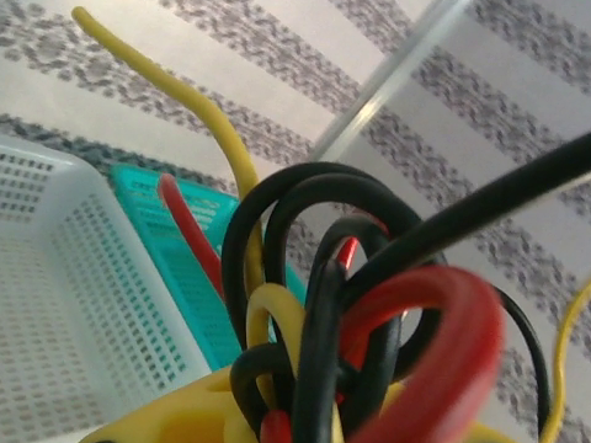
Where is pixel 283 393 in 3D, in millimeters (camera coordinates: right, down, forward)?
(-2, 27, 76)

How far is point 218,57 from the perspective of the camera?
660 mm

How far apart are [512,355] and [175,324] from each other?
50.8 centimetres

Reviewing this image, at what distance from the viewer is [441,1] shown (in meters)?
0.817

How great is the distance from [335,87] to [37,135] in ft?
1.562

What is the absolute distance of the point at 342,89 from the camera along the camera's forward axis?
0.847m

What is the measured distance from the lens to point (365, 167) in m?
0.890

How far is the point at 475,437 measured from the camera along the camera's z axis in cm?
6.6

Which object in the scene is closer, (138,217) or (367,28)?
(138,217)

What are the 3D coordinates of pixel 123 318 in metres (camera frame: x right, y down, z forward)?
(-0.176, 0.099, 0.496)

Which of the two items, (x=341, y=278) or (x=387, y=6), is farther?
(x=387, y=6)

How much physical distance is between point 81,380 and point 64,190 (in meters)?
0.225

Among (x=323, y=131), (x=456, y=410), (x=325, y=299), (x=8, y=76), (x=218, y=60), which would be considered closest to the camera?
(x=456, y=410)

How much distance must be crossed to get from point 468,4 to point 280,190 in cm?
86.4

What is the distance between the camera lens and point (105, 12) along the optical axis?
53.3cm

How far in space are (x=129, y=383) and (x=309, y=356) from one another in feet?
1.519

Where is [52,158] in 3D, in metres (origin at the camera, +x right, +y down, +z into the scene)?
(-0.277, -0.072, 0.545)

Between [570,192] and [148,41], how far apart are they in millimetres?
613

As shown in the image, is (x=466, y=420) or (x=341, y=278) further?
(x=341, y=278)

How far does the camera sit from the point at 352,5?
0.726m

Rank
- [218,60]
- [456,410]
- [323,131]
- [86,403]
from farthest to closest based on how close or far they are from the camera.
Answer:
[323,131] > [218,60] > [86,403] > [456,410]

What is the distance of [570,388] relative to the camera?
666 millimetres

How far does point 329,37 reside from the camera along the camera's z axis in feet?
2.452
